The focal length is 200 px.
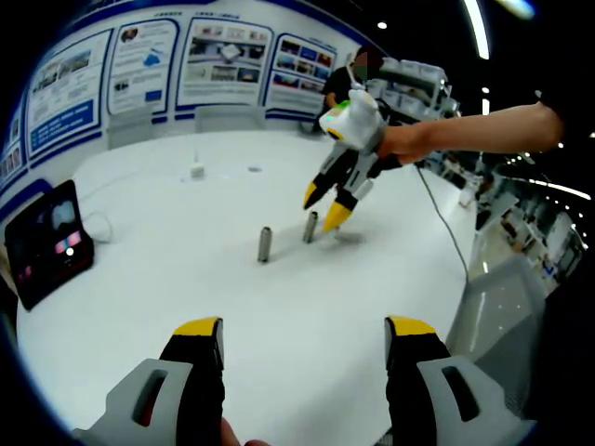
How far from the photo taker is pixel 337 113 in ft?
0.718

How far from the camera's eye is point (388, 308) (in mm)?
245

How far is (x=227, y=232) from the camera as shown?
30.8 centimetres

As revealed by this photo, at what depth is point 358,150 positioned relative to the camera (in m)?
0.250

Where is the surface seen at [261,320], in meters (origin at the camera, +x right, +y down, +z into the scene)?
(-0.044, 0.105, 0.203)

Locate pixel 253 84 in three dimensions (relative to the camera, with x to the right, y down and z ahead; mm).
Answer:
(-519, -1574, 1701)

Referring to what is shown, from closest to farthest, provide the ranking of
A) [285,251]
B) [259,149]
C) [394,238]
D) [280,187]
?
[285,251] < [394,238] < [280,187] < [259,149]

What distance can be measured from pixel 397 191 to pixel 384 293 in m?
0.504

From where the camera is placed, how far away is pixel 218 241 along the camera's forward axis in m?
0.288

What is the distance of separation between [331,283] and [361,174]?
15.8 cm

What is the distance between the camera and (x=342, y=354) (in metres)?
0.184

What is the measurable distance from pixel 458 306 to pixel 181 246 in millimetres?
493

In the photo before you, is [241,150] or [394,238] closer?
[394,238]

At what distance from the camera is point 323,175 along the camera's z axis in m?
0.311

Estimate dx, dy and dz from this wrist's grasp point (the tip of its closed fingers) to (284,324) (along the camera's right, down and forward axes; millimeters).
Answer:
(-22, 52, 89)

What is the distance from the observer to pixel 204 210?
1.122 ft

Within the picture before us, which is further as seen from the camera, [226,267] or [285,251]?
[285,251]

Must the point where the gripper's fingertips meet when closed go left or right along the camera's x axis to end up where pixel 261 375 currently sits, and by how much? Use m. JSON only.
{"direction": "left", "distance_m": 0.042}

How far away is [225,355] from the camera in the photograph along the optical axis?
159mm

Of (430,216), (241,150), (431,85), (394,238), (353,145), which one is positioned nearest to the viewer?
(353,145)

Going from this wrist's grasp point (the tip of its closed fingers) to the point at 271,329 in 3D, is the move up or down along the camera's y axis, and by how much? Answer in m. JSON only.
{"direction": "down", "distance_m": 0.055}

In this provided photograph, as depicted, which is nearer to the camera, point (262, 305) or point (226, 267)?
point (262, 305)

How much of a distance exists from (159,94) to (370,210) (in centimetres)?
205.8

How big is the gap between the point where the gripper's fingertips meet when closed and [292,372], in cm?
9.9

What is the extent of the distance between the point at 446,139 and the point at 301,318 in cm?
31.8

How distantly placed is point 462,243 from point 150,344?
0.743 metres

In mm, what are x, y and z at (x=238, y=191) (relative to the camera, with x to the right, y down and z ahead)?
(-138, -79, 419)
